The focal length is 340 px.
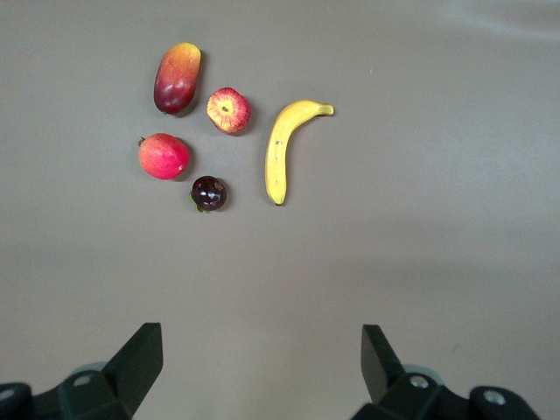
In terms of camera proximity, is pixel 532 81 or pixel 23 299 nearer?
pixel 532 81

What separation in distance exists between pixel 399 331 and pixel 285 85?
0.495m

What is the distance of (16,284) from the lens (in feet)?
2.141

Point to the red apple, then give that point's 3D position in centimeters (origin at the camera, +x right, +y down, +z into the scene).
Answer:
(227,110), at (-8.7, -16.4, 53.9)

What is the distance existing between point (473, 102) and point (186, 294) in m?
0.621

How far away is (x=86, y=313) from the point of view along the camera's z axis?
654mm

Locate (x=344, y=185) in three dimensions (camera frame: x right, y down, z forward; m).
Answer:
(0.110, -0.051, 0.608)

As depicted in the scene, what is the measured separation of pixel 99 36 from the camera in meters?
0.597

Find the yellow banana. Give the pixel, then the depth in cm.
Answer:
[282, 143], 56.6 cm

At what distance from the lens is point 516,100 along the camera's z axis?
0.581 metres

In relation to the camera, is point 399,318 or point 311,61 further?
point 399,318

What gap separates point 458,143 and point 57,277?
2.578 feet

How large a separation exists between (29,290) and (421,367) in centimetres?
76.8

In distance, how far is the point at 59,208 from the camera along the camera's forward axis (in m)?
0.633

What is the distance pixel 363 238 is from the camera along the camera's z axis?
616mm

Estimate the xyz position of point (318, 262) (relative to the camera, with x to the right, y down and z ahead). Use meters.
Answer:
(0.065, 0.090, 0.625)

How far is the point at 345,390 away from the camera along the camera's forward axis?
650mm

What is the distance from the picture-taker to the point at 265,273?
631 mm
